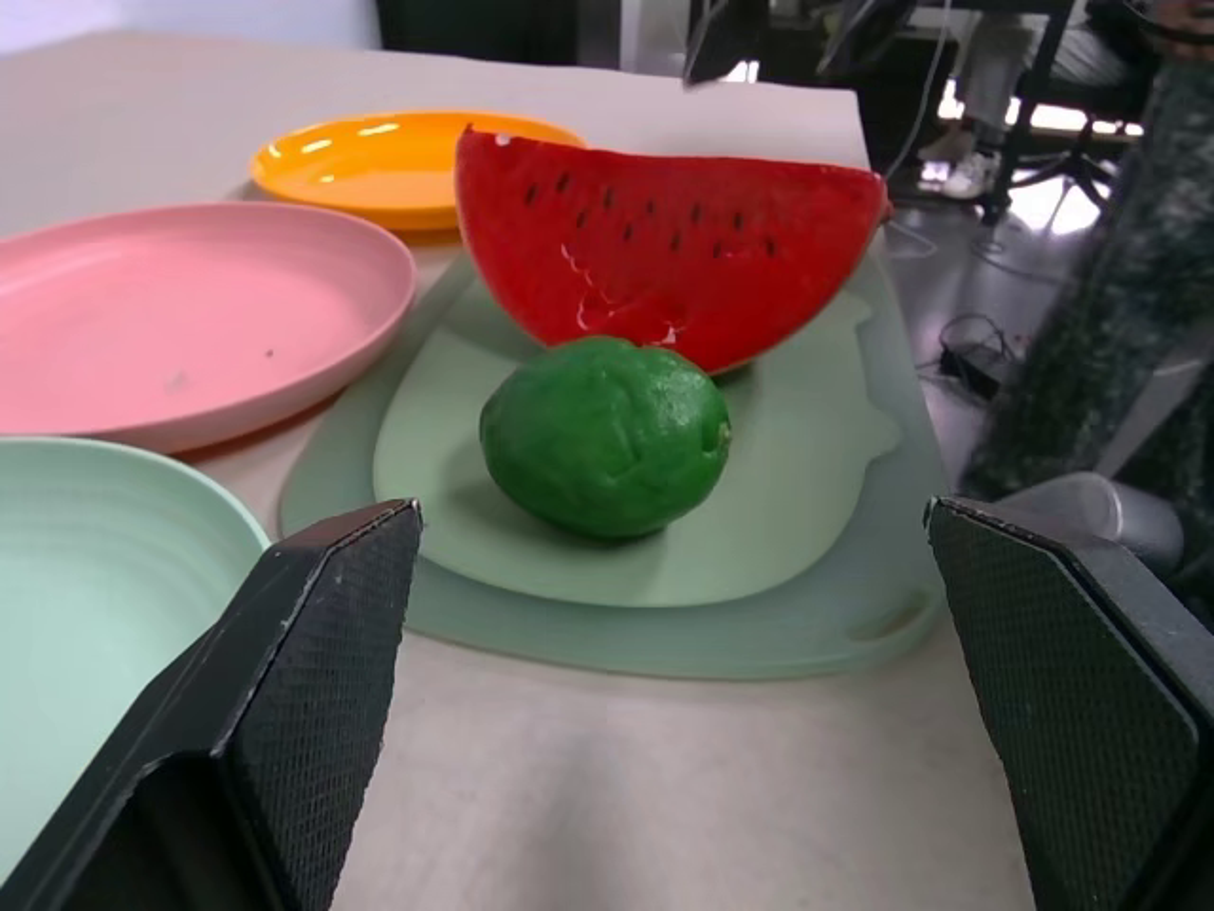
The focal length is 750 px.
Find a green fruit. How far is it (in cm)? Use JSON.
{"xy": [604, 435], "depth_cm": 18.1}
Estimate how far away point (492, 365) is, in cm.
28.7
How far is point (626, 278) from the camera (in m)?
0.27
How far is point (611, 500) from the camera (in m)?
0.18
